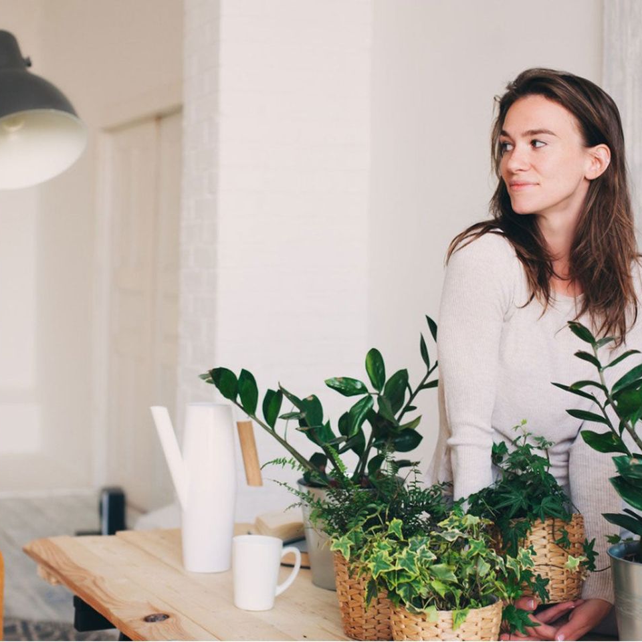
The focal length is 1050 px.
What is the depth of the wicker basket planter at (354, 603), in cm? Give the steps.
Opposite edges: (340, 553), (348, 637)
True size ≈ 11.6 cm
Size in the image = √((348 − 340)² + (637 − 553)²) = 84 px
Depth = focal length × true size ÷ size in the image = 1050 × 11.6 ÷ 84 = 145.0 cm
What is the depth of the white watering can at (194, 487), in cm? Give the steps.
Opposite edges: (190, 404), (224, 572)
True size ≈ 29.4 cm
Size in the image = √((224 − 190)² + (572 − 404)²) = 171 px
Depth = focal length × true size ÷ size in the image = 1050 × 29.4 ÷ 171 = 180.5 cm
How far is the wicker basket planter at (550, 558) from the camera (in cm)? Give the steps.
Opposite edges: (554, 519), (554, 603)
True size ≈ 11.4 cm
Size in the image = 603 − 519 = 84 px
Depth = focal length × true size ÷ size in the image = 1050 × 11.4 ÷ 84 = 142.5 cm
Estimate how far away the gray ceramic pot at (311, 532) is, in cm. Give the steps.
Opposite edges: (310, 486), (324, 589)
True size ≈ 16.8 cm
Size in the image = √((324 − 310)² + (589 − 486)²) = 104 px
Depth = focal length × true size ÷ size in the image = 1050 × 16.8 ÷ 104 = 169.6 cm
